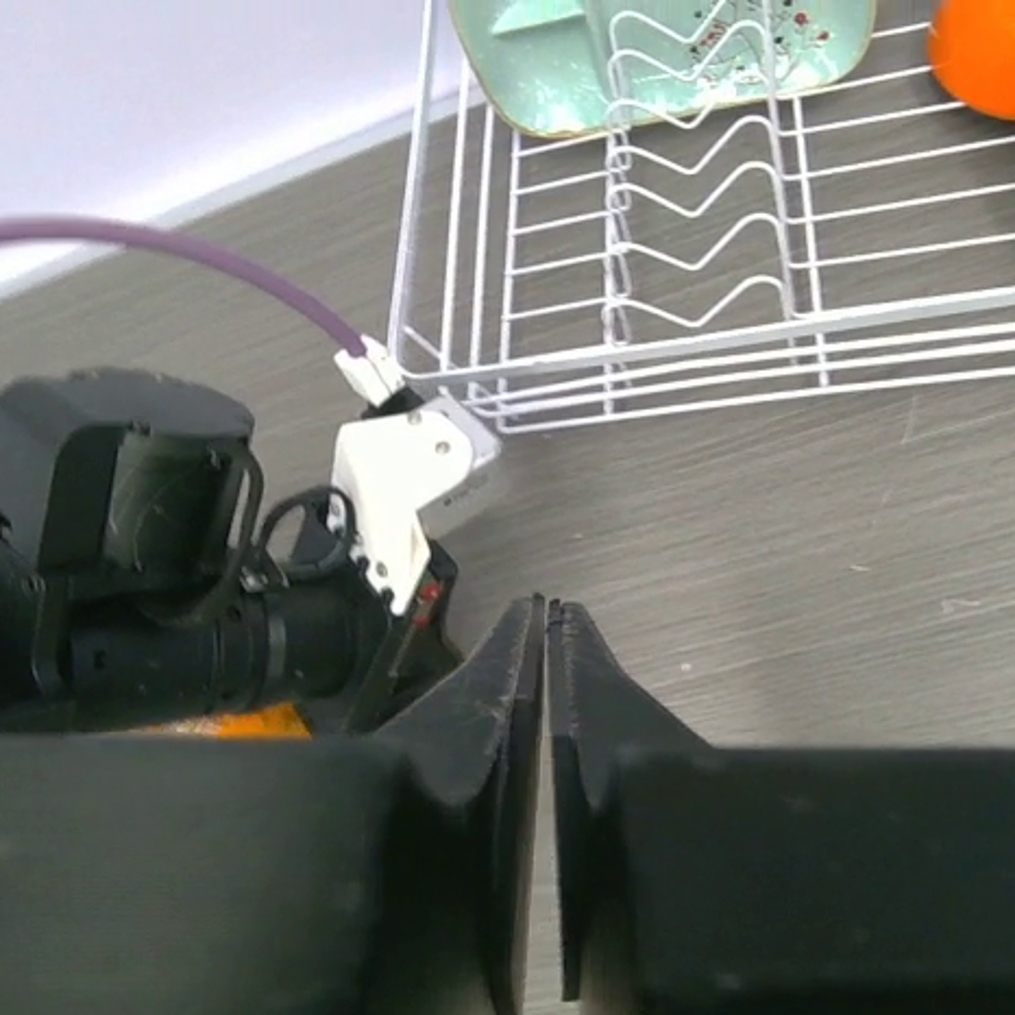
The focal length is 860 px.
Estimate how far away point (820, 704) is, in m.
0.392
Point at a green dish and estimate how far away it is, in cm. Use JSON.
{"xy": [565, 66], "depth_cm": 49.0}
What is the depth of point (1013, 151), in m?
0.438
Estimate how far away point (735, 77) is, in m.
0.478
